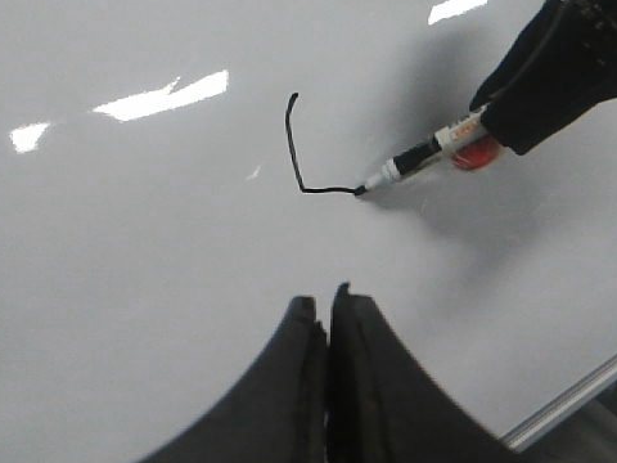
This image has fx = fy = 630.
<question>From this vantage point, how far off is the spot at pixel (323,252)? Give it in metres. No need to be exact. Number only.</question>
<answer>0.36</answer>
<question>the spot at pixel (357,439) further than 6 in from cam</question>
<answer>no</answer>
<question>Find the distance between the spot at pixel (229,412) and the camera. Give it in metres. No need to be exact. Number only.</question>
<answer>0.08</answer>
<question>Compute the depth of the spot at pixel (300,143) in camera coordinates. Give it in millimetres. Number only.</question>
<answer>350</answer>
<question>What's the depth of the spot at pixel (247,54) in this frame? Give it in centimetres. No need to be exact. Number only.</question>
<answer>34</answer>
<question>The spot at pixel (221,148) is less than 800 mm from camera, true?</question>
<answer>yes</answer>
